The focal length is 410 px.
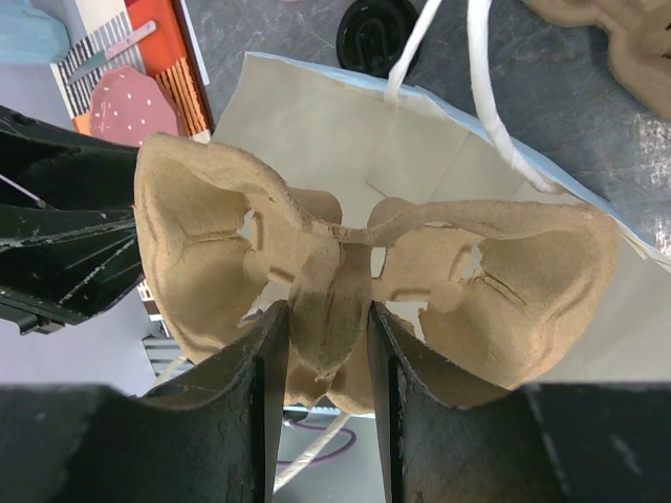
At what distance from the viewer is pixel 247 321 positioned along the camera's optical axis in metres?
0.21

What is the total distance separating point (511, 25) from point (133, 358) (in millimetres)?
785

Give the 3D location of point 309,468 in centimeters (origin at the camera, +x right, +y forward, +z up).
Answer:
(-3.9, 65.9, -35.1)

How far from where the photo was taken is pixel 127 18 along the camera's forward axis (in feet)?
1.81

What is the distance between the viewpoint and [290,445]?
67.1 centimetres

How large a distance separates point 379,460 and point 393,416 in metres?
0.56

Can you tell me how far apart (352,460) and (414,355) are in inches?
23.32

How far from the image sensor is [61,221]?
0.17 meters

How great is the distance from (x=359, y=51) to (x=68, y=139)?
295 millimetres

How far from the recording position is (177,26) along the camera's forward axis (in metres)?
0.51

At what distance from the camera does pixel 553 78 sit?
0.35 meters

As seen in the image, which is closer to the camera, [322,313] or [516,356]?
[322,313]

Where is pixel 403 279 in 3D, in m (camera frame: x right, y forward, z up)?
(0.029, 0.174, -0.011)

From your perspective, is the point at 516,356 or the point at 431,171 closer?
the point at 516,356

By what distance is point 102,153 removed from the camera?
199 millimetres

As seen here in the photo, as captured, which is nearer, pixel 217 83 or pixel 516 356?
pixel 516 356

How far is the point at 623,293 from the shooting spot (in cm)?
37.1
